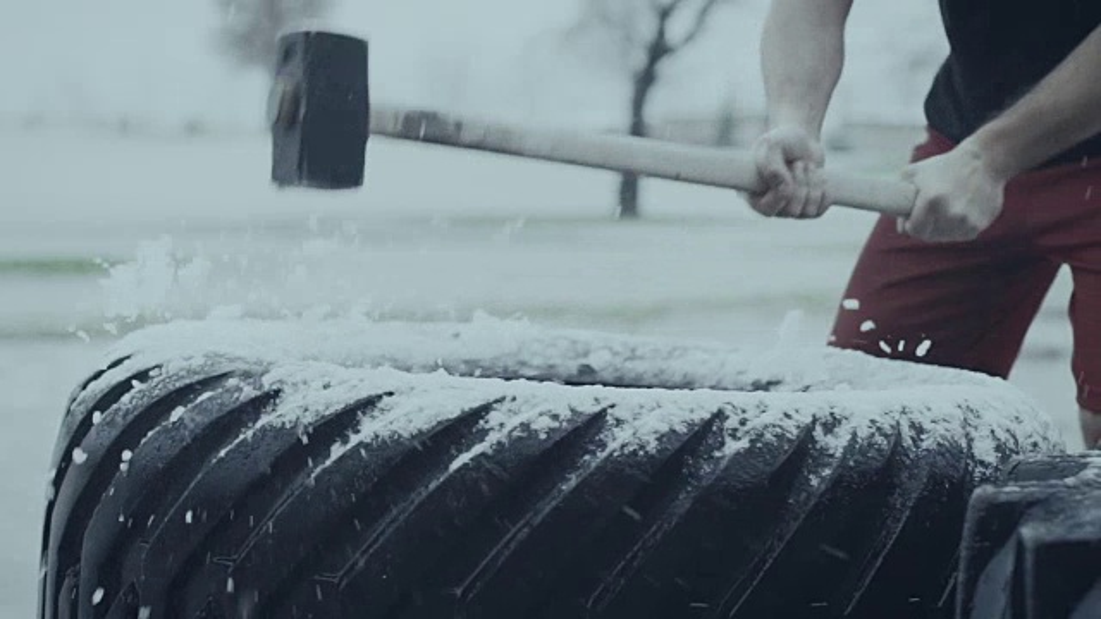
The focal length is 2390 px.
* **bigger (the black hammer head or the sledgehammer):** The sledgehammer
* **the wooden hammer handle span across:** 4 cm
